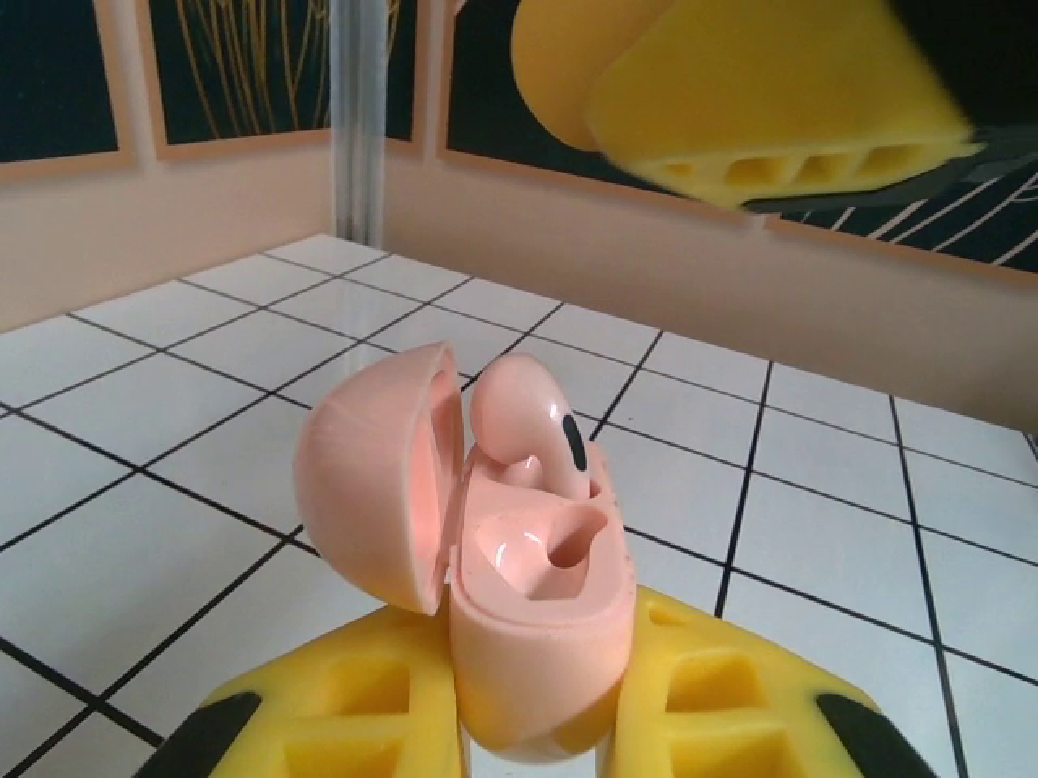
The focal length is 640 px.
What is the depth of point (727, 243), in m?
0.61
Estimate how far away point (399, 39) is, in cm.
66.4
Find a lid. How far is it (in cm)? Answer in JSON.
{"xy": [380, 453], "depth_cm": 6.2}
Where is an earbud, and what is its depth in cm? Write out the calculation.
Position in the image: (521, 414)
Opposite edges: (484, 452), (571, 416)
Apparent span = sqrt((571 - 484)^2 + (452 - 416)^2) = 94 px
Real span: about 1.3 cm
Distance = focal length * real span / apparent span = 640 * 1.3 / 94 = 8.9 cm
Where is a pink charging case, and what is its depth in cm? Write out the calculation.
Position in the image: (536, 563)
Opposite edges: (356, 376), (617, 692)
Apparent span = sqrt((617 - 356)^2 + (692 - 376)^2) = 410 px
Real span: about 4.4 cm
Distance = focal length * real span / apparent span = 640 * 4.4 / 410 = 6.9 cm
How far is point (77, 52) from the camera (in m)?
0.44
